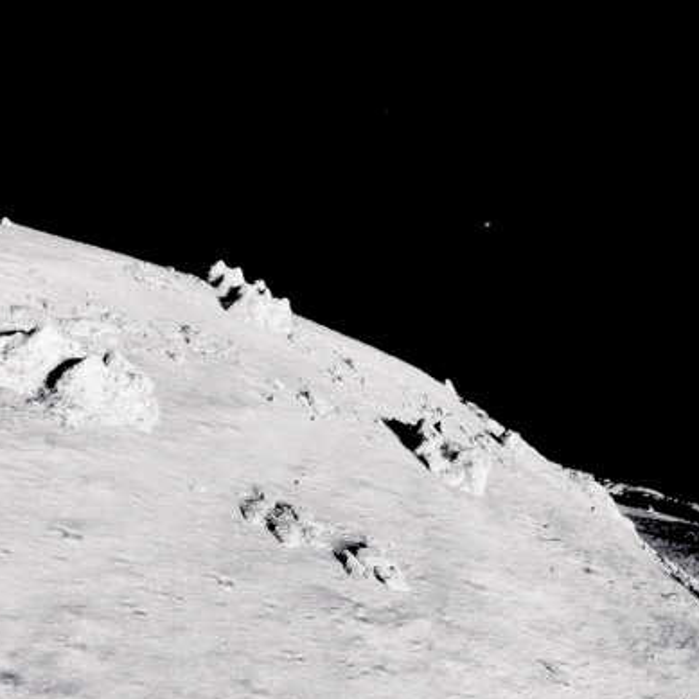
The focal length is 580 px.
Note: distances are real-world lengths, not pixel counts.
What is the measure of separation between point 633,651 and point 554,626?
4274 millimetres

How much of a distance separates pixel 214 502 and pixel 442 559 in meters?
10.9

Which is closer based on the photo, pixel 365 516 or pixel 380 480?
pixel 365 516

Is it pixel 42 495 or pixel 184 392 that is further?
pixel 184 392

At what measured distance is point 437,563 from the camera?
25592 mm

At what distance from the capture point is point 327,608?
720 inches

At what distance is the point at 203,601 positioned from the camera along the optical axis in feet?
52.4

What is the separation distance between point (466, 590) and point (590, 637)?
20.6 feet

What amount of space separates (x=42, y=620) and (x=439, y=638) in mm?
12393

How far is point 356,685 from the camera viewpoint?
1544cm

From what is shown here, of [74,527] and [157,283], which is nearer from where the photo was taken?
[74,527]

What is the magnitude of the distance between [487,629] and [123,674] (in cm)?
1420

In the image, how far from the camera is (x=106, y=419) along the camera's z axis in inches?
917

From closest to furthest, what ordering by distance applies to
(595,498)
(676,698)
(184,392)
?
(676,698), (184,392), (595,498)

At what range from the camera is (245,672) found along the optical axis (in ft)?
46.1

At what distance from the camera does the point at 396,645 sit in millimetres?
18089

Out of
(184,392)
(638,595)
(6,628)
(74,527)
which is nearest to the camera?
(6,628)

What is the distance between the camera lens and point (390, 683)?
637 inches

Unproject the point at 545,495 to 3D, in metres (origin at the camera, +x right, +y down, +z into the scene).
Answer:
(17.78, 13.11, 51.93)

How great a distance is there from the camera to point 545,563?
32492mm

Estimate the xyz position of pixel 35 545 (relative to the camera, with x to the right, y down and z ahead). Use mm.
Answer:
(-7896, 4921, 15155)

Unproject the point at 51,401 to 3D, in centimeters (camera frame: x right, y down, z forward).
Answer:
(-1115, 193, 2224)

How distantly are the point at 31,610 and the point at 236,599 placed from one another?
17.6 ft
